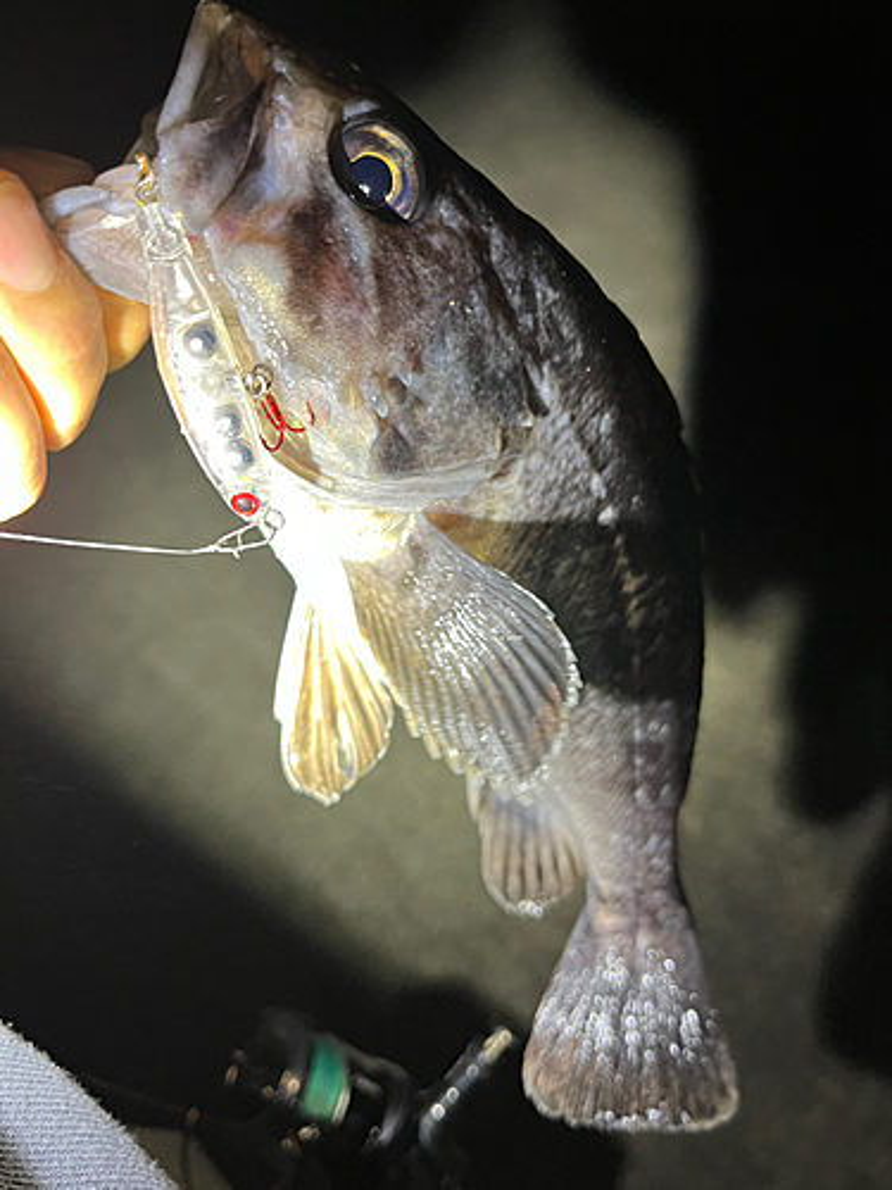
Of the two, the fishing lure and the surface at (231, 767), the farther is the surface at (231, 767).
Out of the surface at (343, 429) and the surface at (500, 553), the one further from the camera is the surface at (500, 553).
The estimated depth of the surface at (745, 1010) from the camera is 181 mm.
